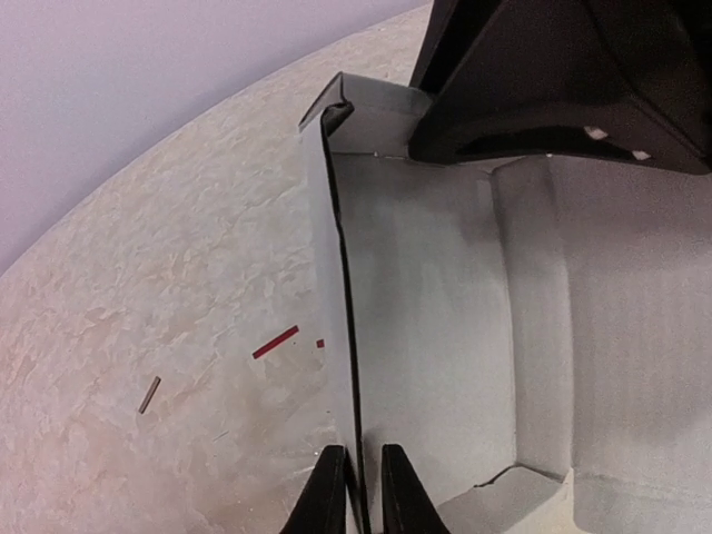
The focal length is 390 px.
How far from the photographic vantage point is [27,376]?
0.280m

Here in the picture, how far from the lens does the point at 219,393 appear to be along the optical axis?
24.0 cm

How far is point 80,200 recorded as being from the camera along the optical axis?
1.387ft

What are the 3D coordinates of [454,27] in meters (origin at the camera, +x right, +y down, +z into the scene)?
(0.022, -0.054, 0.076)

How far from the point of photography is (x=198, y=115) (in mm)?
457

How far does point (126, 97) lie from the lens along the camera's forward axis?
382mm

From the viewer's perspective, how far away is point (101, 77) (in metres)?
0.347

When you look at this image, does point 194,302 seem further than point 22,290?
No

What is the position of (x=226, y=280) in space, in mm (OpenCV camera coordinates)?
(-99, 10, 288)

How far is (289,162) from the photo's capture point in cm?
34.6

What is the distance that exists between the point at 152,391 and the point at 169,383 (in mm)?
16

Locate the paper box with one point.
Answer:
(423, 334)

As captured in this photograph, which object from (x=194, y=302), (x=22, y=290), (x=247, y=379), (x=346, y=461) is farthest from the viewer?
(x=22, y=290)

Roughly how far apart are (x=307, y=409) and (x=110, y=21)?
437mm

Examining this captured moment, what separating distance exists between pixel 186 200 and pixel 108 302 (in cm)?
12.2

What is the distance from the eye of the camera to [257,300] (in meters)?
0.272

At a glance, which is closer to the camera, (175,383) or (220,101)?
(175,383)

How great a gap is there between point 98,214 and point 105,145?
9.5cm
